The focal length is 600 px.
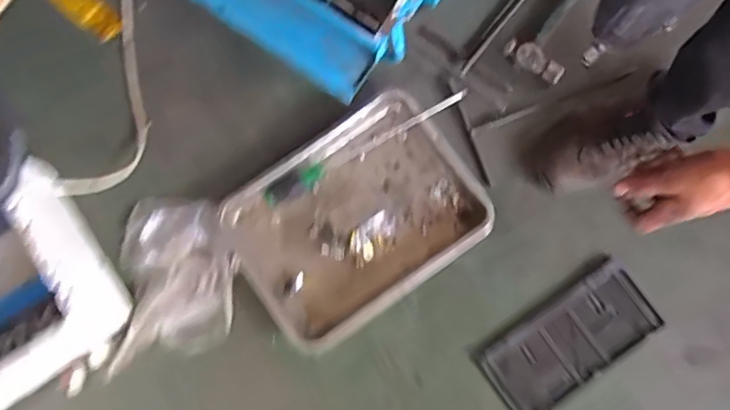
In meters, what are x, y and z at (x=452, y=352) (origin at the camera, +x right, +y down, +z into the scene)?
(0.142, 0.240, 0.983)

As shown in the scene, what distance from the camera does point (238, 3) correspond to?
3.213 ft

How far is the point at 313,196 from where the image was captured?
100.2cm

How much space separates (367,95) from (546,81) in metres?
0.31

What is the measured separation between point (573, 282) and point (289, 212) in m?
0.48

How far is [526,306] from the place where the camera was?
978 millimetres

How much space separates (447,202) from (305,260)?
0.831 feet

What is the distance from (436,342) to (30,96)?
2.513 feet

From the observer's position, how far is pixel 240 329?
3.202 ft

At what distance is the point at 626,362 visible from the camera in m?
0.95

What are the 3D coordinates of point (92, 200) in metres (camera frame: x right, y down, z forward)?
(-0.425, -0.007, 0.942)

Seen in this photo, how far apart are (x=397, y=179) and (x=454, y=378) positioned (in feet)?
1.11

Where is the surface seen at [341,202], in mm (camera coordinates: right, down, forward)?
(-38, -4, 1006)

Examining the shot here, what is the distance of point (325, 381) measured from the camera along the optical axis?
974 millimetres

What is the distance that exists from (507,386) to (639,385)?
203 mm

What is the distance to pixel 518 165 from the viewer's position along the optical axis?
100.7 centimetres

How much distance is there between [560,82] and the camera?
1.00 metres

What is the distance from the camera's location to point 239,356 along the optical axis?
3.180 feet
